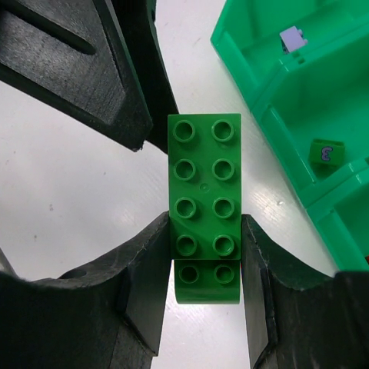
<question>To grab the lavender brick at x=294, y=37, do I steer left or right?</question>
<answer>I'd say right.</answer>
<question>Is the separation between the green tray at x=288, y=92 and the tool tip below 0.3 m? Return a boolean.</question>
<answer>True</answer>
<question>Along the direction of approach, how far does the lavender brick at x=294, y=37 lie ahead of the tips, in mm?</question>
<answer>260 mm.</answer>
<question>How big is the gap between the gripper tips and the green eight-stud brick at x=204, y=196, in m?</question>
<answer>About 0.021 m from the green eight-stud brick at x=204, y=196.</answer>
